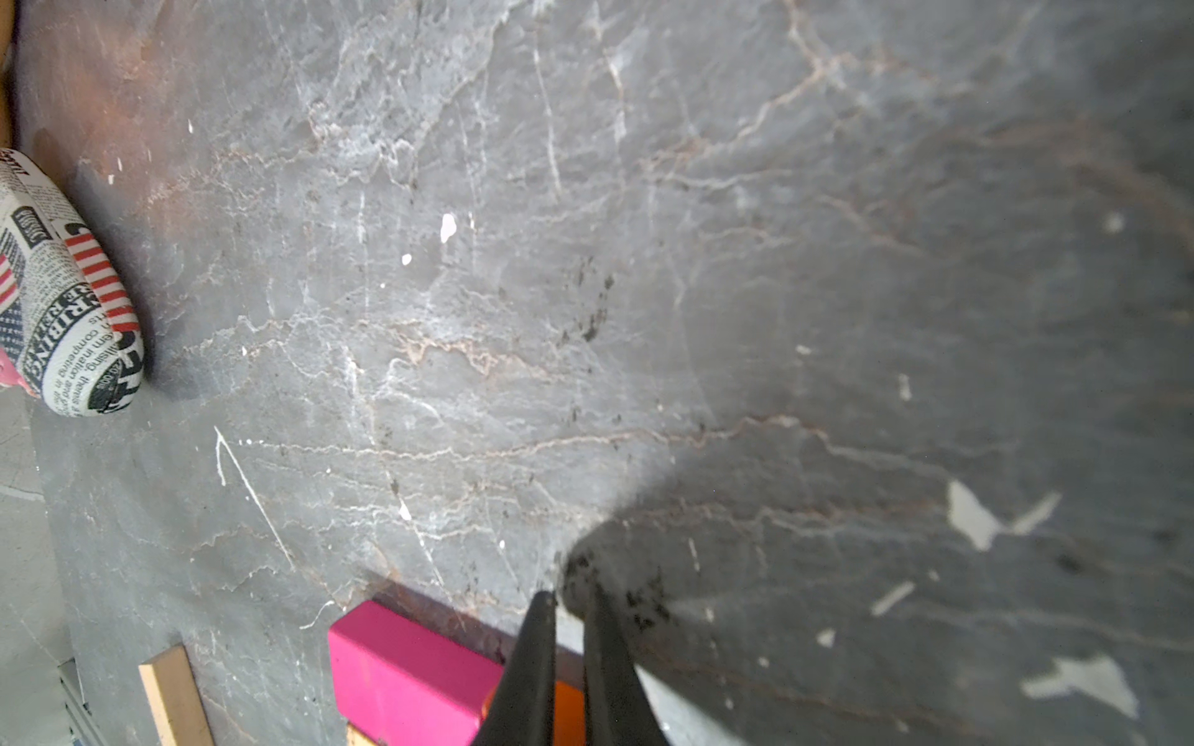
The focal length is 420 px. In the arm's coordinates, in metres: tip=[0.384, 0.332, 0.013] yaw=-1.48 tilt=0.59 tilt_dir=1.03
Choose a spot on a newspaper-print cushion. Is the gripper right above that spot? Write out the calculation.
Newspaper-print cushion: pixel (81, 353)
Spot straight below the gripper: (583, 604)
Error right in the picture ≈ -0.230 m
Error up in the picture ≈ 0.047 m
Picture right, in the arm's axes = (cos(yaw), sin(yaw)) = (cos(-1.48), sin(-1.48)) = (0.091, -0.996)
Picture up, in the arm's axes = (-sin(yaw), cos(yaw)) = (0.996, 0.091)
Move = error right · picture right + error up · picture up = -0.230 · (0.091, -0.996) + 0.047 · (0.996, 0.091) = (0.026, 0.233) m
Target = tip + move = (0.384, 0.332) + (0.026, 0.233) = (0.410, 0.565) m
Distance to move = √(0.026² + 0.233²) = 0.234 m
Lined up (within 0.02 m)? 0.234 ≥ 0.02, so no
